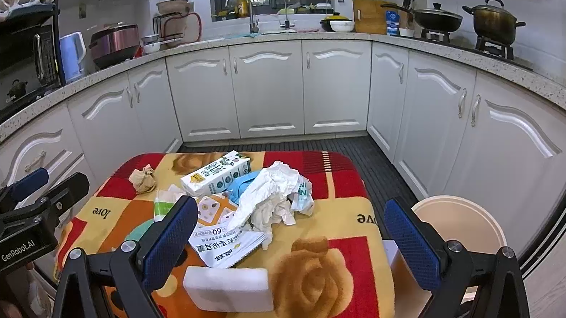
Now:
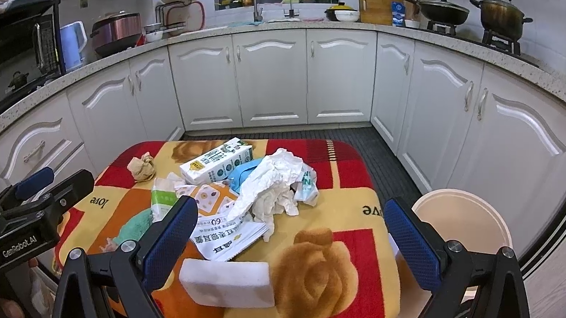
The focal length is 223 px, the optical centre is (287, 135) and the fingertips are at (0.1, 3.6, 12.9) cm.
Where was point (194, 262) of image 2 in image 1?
[196, 270]
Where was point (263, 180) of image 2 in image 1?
[261, 191]
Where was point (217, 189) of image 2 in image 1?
[217, 201]
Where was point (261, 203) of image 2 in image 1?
[259, 214]
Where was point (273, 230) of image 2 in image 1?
[271, 238]
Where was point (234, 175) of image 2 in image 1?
[233, 187]
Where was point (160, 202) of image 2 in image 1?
[163, 213]
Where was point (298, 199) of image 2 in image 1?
[295, 209]
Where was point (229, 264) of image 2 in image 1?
[230, 271]
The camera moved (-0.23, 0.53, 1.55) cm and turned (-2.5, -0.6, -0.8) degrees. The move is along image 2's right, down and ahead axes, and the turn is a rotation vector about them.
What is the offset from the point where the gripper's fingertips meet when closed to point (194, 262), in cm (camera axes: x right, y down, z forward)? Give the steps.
In image 1: (196, 270)
Lens distortion: too large to triangulate
Depth by eye ≈ 18.3 cm
Right of the camera ≈ -9.4 cm
Down from the camera ≈ 12.8 cm
Offset = (right, down, depth) - fingertips = (-9.4, 12.8, 18.3) - (0.1, 3.6, 12.9) = (-9.5, 9.2, 5.4) cm
Between the fingers? no
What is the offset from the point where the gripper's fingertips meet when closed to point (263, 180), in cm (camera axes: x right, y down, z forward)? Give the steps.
In image 1: (261, 191)
Lens distortion: small
With the camera's turn undone = (261, 191) rotated by (2.5, 0.6, 0.8) degrees = (263, 180)
Disparity in x = 263 - 263 = 0 px, too small to triangulate
Depth by eye ≈ 28.3 cm
Right of the camera = (x - centre x) · depth / focal length = (263 - 287) · 28.3 / 223 = -3.0 cm
Down from the camera = (y - centre y) · depth / focal length = (180 - 135) · 28.3 / 223 = 5.7 cm
Offset = (right, down, depth) - fingertips = (-3.0, 5.7, 28.3) - (0.1, 3.6, 12.9) = (-3.1, 2.1, 15.4) cm
Between the fingers? no
